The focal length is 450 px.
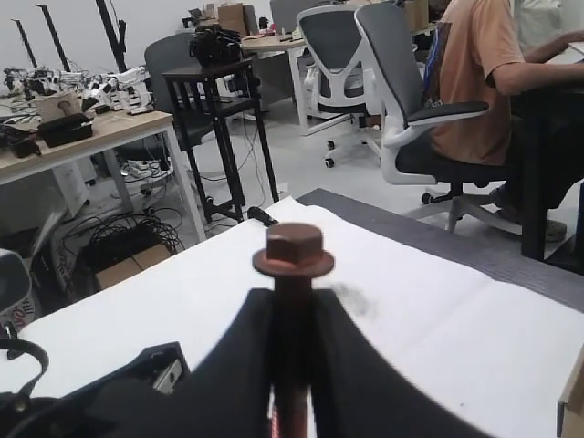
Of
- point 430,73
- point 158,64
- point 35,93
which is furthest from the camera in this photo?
point 35,93

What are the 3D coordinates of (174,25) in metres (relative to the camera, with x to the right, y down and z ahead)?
(-1.127, -1.662, 4.295)

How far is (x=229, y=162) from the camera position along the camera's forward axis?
87.76 inches

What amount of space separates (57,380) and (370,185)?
7.037 feet

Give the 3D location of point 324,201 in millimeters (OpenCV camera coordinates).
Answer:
(59, 4, 828)

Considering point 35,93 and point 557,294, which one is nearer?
point 557,294

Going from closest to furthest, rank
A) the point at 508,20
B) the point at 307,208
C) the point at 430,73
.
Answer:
the point at 307,208 → the point at 508,20 → the point at 430,73

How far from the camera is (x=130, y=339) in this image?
0.559 m

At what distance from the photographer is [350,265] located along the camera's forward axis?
622 millimetres

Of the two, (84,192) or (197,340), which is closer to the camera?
(197,340)

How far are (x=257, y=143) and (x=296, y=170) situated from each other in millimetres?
440

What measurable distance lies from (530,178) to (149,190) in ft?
7.613

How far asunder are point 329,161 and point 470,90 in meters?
1.553

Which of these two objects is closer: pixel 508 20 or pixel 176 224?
pixel 508 20

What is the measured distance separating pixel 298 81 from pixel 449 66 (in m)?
2.244

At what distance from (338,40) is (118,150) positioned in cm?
141.7

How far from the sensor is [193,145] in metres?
2.455

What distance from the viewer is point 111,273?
5.750ft

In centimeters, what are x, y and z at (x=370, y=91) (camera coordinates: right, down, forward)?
(45.7, -62.5, 260.7)

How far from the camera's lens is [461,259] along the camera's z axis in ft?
1.938

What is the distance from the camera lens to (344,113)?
277.8cm

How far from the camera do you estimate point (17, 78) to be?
343.5cm

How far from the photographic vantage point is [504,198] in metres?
1.716
